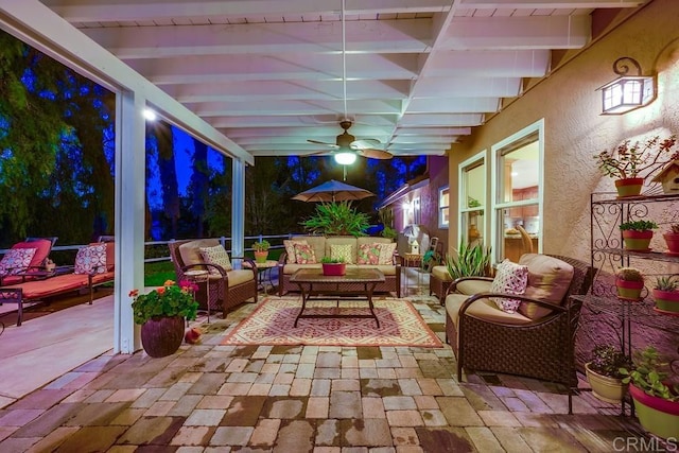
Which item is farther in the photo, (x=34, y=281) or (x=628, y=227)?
(x=34, y=281)

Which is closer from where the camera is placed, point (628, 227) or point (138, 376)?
point (628, 227)

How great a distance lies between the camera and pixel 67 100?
19.8ft

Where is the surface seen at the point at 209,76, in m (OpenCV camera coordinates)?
(-1.35, -1.55, 3.28)

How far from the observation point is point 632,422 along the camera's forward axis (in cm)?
194

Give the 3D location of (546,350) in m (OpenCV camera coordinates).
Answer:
(1.51, 0.91, 2.31)

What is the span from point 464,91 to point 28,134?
256 inches

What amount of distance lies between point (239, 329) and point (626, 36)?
14.1 ft

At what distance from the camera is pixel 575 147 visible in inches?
110

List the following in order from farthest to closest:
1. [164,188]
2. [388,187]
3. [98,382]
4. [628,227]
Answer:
[388,187], [164,188], [98,382], [628,227]

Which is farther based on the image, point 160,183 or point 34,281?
point 160,183

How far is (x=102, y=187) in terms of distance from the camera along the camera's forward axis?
6.86 metres

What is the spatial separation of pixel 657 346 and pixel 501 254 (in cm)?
249

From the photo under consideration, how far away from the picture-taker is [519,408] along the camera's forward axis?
6.83ft

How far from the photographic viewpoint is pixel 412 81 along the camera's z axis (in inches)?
141

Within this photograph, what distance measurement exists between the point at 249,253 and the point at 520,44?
15136 mm

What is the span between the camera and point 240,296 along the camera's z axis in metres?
4.44

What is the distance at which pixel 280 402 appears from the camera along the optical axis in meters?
2.13

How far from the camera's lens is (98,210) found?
700cm

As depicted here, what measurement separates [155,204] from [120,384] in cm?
1791

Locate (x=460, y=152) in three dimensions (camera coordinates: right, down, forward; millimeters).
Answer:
(2255, -1379, 5863)

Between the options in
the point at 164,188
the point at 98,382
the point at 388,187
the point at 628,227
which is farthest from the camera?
the point at 388,187

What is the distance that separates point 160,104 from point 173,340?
2.51m
